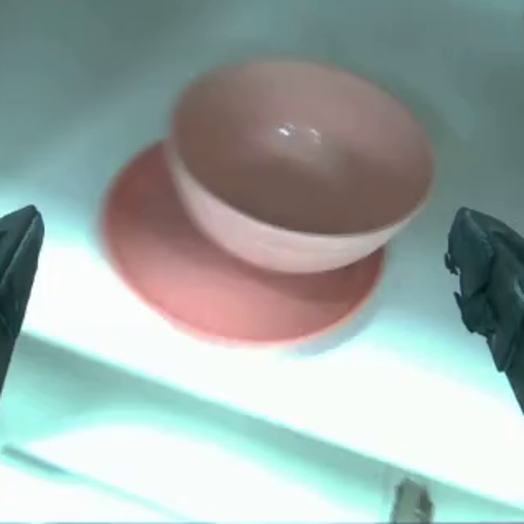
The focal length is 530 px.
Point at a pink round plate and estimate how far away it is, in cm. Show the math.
Position in the image: (246, 305)
Edge pixels: (105, 209), (347, 319)
Size in pixels = sqrt((347 - 105)^2 + (319 - 209)^2) = 266 px
Physical size ≈ 14.8 cm
Distance from the camera = focal length * physical size / size in pixels = 530 * 14.8 / 266 = 29.5 cm
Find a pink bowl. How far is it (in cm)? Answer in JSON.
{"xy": [302, 163], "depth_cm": 32.7}
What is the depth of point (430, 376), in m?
0.269
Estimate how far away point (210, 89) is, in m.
0.296
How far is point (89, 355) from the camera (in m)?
0.272
